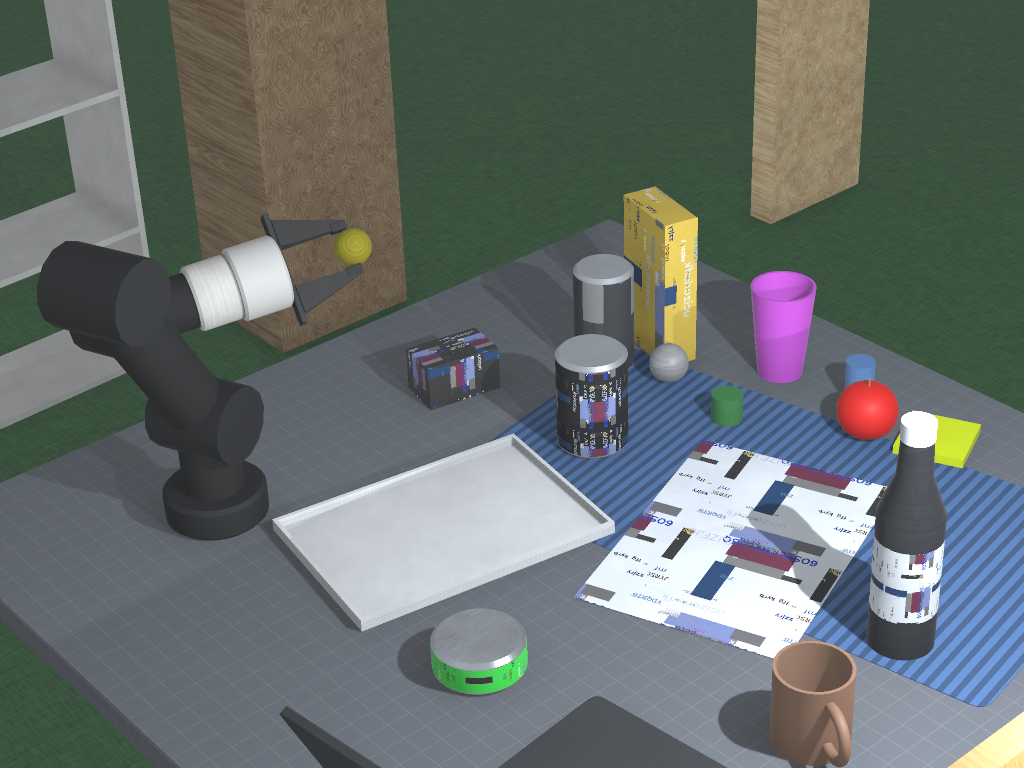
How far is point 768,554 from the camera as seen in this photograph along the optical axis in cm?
185.4

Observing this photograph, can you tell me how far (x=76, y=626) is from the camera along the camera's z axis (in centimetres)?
179.8

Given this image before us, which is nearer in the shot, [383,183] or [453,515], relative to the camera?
[453,515]

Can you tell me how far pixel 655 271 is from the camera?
6.918 ft

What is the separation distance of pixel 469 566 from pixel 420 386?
12.23 inches

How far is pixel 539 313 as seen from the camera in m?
2.270

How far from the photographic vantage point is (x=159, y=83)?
4.800 meters

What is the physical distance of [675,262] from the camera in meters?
2.089

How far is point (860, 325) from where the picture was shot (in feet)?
12.032

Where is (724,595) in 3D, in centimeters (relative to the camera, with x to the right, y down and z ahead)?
(19.7, 19.6, 180.3)

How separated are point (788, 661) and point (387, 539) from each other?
0.448 m

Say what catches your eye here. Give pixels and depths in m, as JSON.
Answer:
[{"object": "ball", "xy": [352, 246], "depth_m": 2.051}, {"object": "box", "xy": [662, 269], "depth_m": 2.092}]

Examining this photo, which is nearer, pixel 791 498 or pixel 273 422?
pixel 791 498

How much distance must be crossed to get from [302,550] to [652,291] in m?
0.512

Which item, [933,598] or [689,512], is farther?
[689,512]

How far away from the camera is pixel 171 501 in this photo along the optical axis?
190.6 centimetres

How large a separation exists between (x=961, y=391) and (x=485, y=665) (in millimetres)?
694

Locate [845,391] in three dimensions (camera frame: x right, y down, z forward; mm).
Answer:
(343, 8, 2005)
